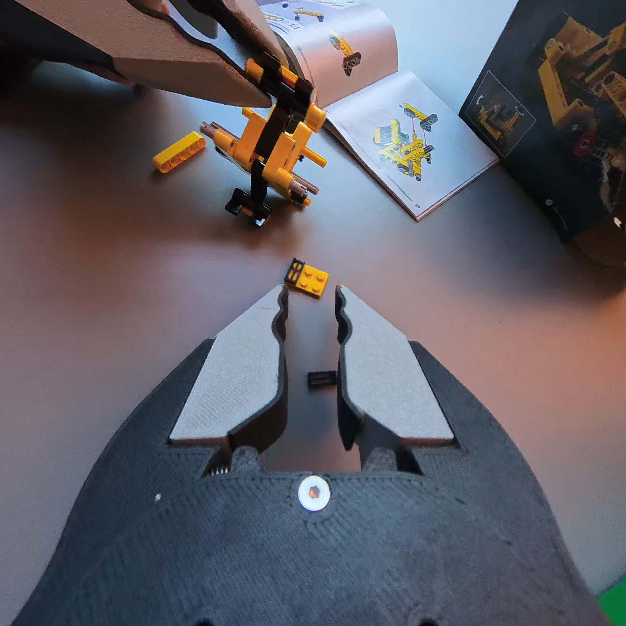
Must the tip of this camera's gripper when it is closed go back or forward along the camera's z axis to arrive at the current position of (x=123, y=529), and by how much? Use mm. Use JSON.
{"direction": "back", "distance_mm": 105}

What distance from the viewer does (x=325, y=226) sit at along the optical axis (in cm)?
17.9

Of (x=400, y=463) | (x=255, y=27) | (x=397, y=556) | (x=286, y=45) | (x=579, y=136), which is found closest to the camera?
(x=397, y=556)

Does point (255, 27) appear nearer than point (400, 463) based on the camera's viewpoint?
No

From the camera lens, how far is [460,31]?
10.45 inches

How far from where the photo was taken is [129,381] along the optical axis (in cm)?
13.7

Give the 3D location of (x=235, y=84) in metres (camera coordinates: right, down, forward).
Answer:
(-0.035, -0.102, 0.117)

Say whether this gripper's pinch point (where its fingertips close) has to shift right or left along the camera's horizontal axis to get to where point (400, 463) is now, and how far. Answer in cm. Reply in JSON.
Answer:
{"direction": "right", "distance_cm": 2.2}

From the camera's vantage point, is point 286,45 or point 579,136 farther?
point 286,45

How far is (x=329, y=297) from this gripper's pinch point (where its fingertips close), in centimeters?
1.6

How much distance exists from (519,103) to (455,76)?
9.6 cm

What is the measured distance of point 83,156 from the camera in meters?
0.174

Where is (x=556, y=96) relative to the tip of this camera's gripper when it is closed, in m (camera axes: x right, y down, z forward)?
(0.152, -0.121, 0.011)

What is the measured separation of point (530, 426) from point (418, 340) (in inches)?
3.14

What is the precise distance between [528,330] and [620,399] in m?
0.067

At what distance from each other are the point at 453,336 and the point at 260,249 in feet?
0.441

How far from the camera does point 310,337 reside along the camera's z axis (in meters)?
0.155

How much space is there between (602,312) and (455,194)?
13.0cm

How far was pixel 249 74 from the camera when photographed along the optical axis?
118 millimetres

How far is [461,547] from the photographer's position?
0.142 feet

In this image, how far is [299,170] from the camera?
0.191 meters

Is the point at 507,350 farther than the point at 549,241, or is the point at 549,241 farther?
the point at 549,241

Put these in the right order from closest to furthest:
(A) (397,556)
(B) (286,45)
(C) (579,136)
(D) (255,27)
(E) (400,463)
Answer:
(A) (397,556), (E) (400,463), (D) (255,27), (C) (579,136), (B) (286,45)

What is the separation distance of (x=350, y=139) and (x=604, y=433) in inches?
10.00

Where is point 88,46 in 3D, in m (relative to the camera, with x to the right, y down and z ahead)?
(-0.089, -0.106, 0.104)

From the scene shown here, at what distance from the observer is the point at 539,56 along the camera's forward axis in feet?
0.531

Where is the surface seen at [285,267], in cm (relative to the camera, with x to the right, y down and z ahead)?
(-1.8, -2.9, 16.7)
